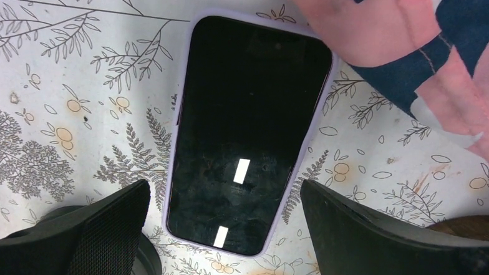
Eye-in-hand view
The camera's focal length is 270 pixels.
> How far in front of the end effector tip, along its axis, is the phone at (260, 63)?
37 millimetres
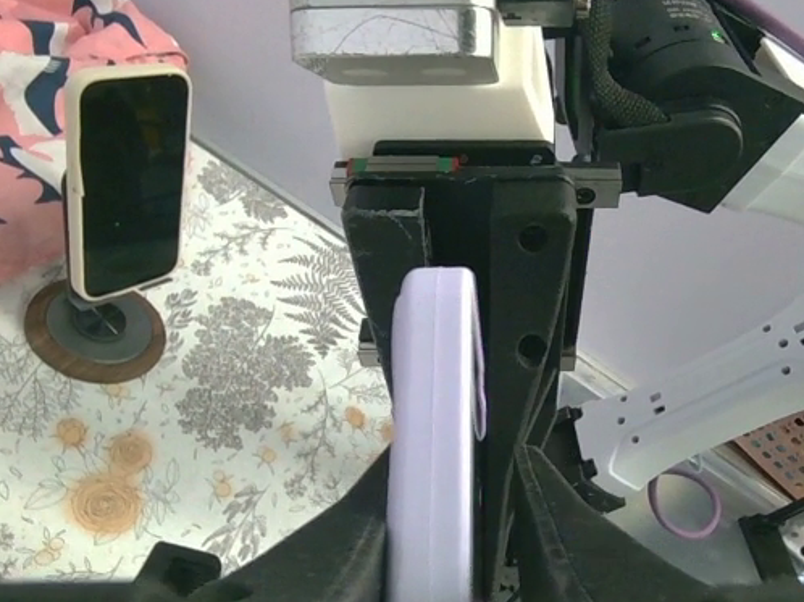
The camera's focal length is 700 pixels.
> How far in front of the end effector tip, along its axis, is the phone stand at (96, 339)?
254 millimetres
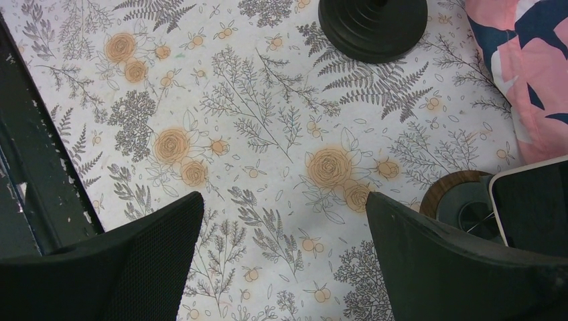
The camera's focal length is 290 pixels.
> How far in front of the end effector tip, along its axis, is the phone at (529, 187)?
22 millimetres
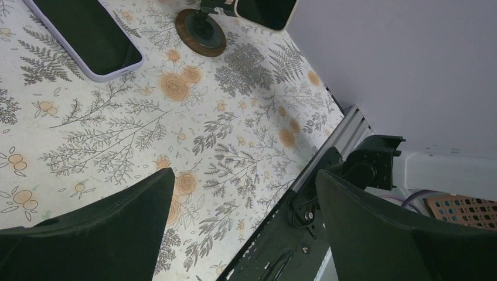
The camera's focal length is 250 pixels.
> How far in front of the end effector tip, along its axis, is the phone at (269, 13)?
241 millimetres
